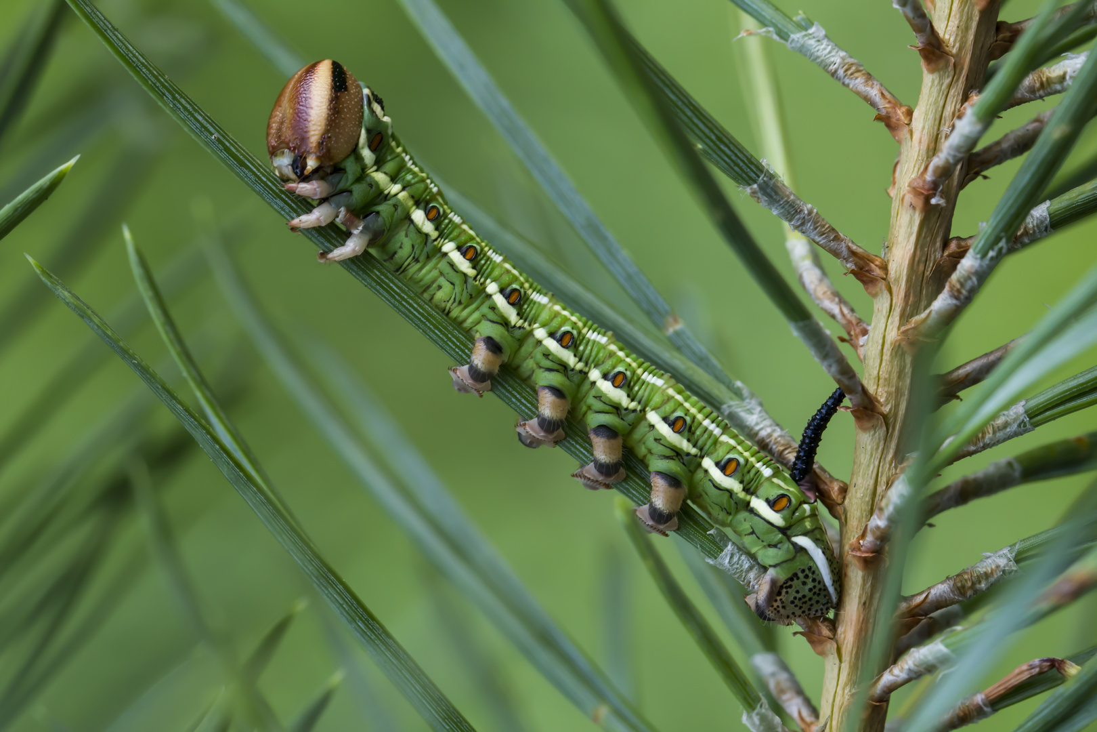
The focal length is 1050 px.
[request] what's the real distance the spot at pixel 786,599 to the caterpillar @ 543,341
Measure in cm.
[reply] approx. 3.0 cm
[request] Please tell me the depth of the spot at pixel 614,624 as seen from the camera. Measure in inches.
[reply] approx. 3.7 in
